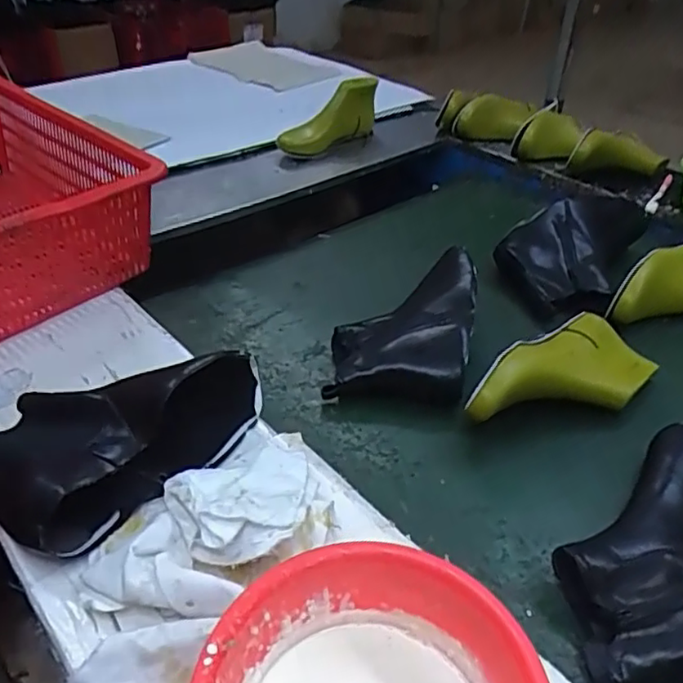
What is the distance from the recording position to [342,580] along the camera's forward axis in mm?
404

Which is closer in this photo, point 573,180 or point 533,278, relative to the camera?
point 533,278

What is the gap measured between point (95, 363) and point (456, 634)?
0.47 metres

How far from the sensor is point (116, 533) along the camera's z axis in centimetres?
47.7

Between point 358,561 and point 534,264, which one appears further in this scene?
point 534,264

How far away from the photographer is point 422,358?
2.154 ft

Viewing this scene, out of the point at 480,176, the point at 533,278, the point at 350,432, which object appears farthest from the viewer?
the point at 480,176

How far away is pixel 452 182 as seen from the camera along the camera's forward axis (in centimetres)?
118.0

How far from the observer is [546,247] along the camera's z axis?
841 mm

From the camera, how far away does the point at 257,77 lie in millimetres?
1361

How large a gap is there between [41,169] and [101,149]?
0.570 ft

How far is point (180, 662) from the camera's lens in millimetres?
398

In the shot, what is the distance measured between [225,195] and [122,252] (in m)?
0.29

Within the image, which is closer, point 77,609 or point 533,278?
point 77,609

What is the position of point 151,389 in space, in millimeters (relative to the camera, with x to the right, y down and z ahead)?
(-161, 40, 518)

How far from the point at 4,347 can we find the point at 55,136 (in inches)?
13.40

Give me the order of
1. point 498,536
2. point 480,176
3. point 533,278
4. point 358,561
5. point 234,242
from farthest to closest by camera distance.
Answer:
point 480,176, point 234,242, point 533,278, point 498,536, point 358,561

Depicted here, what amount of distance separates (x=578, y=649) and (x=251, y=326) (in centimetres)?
49.5

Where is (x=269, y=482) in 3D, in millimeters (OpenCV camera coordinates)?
(-57, 111, 484)

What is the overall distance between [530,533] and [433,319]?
25.6cm

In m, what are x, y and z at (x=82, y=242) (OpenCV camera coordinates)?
(-0.298, -0.115, 0.707)

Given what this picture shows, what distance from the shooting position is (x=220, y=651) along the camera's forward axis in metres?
0.35

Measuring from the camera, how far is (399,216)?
3.393 feet
